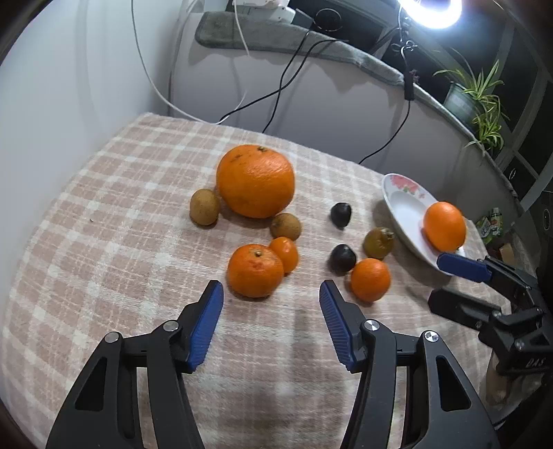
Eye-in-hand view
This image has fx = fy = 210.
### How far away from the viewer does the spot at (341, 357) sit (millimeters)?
About 71 mm

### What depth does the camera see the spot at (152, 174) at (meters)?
About 0.196 m

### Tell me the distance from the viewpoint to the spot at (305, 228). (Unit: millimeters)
About 209 mm

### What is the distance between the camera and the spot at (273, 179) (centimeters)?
About 16.7 cm

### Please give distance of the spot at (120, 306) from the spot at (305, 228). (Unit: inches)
About 7.0 in

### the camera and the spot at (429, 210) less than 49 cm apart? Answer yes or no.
Yes

